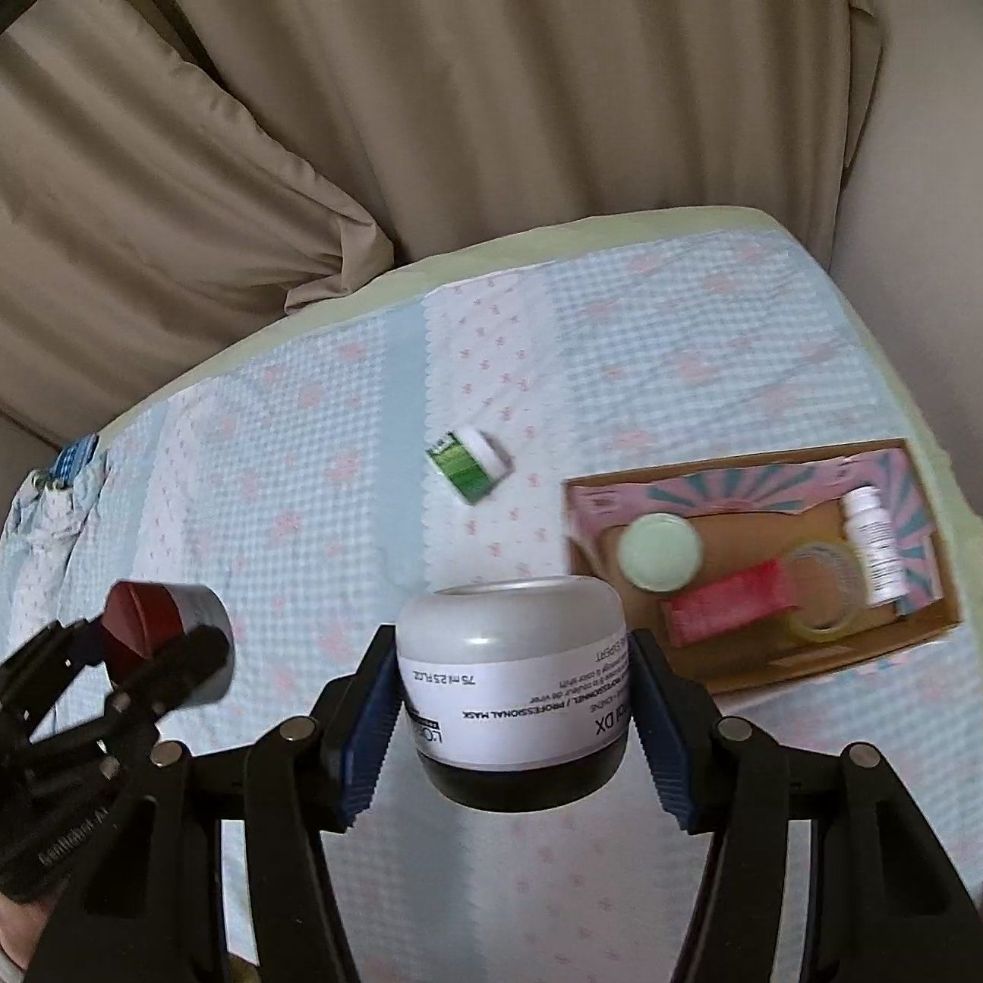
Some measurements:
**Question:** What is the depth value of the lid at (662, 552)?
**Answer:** Approx. 36.9 cm.

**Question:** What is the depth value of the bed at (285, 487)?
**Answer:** Approx. 56.0 cm.

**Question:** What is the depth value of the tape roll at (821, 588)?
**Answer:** Approx. 34.9 cm.

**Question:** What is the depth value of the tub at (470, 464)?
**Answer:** Approx. 44.0 cm.

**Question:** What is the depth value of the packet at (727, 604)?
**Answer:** Approx. 32.4 cm.

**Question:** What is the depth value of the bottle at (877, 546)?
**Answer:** Approx. 31.3 cm.

